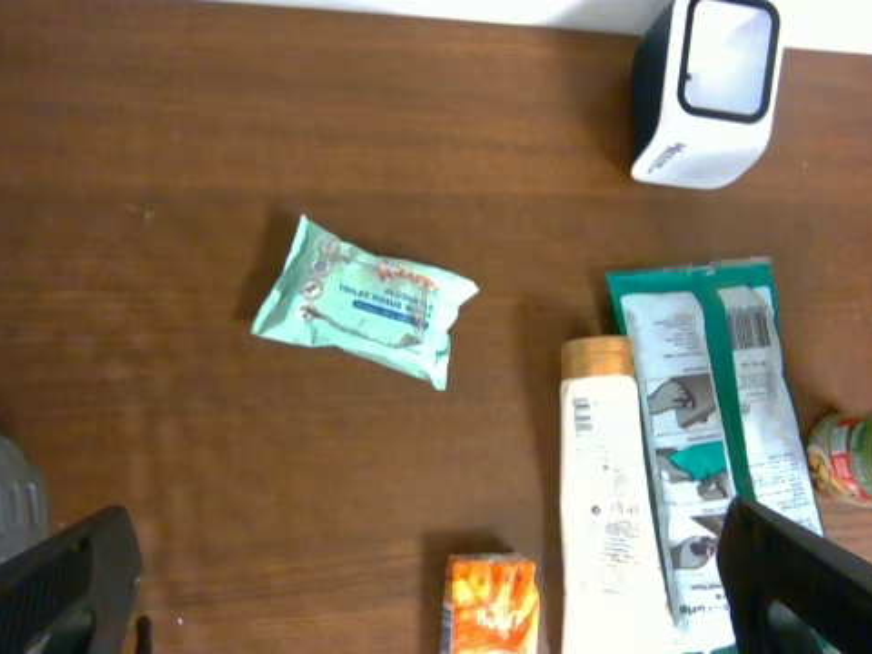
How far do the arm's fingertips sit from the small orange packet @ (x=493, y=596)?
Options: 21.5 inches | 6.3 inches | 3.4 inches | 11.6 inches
11.6 inches
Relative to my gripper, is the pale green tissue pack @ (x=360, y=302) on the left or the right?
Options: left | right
left
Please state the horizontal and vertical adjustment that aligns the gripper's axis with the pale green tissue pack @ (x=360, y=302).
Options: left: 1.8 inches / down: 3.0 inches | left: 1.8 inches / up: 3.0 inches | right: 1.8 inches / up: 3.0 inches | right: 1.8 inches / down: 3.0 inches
left: 1.8 inches / down: 3.0 inches
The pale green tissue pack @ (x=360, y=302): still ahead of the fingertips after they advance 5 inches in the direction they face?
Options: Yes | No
Yes
